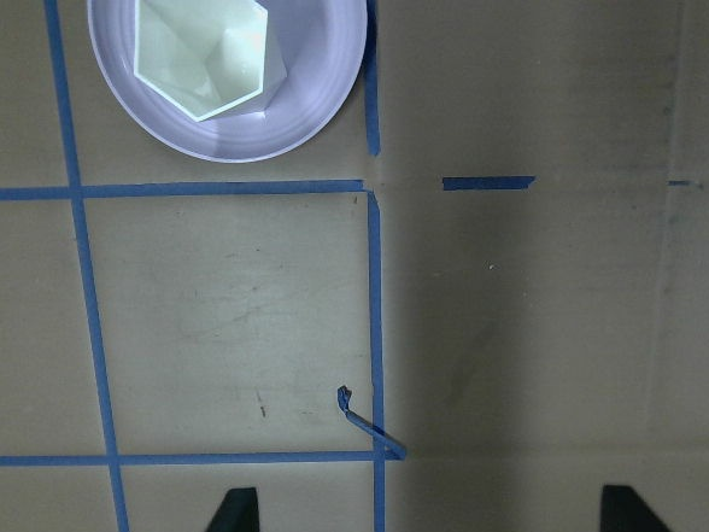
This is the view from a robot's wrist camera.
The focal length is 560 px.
1. Quick check: fingertips to the plate at (322, 33), along the approach axis, how far?
(a) 60.2 cm
(b) 277.9 cm
(c) 28.0 cm
(d) 129.4 cm
(c)
2. I need to line up with the plate at (322, 33). How far sideways?
(a) right: 6.2 cm
(b) left: 6.2 cm
(b)
3. up/down in my cam frame to face the plate at (322, 33)
(a) up
(b) down
(a)
